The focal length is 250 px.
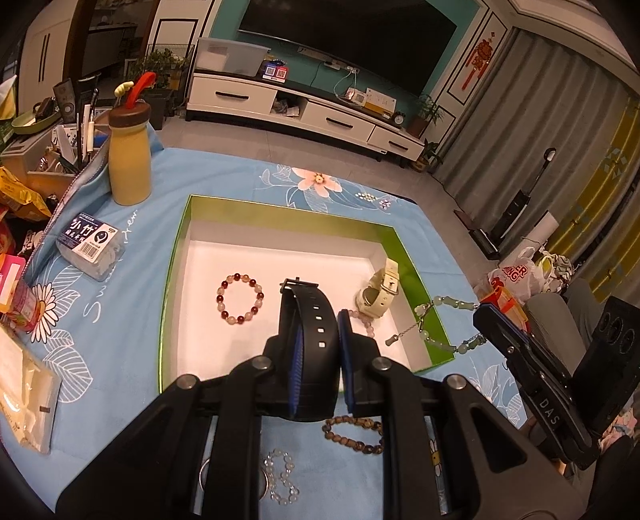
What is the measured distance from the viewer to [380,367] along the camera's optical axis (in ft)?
0.249

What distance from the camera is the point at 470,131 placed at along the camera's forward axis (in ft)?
6.759

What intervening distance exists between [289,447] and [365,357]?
171mm

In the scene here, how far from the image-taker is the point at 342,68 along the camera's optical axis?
1.583 metres

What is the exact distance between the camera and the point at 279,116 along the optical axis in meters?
1.564

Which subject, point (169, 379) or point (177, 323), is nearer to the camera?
point (169, 379)

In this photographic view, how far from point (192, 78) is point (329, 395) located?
1.807 metres

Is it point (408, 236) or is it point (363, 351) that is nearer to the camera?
point (363, 351)

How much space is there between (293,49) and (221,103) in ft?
2.355

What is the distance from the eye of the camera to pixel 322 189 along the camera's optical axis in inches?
19.12

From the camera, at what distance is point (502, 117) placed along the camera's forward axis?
5.440 feet

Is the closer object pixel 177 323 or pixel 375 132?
pixel 177 323

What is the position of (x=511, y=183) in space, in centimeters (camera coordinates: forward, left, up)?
(169.4, -176.5, 65.2)

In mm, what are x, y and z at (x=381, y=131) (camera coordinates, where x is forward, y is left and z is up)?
(1830, -513, 1020)

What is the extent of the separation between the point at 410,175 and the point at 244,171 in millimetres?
2184

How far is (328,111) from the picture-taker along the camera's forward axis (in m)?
1.606

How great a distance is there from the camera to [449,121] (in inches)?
83.77

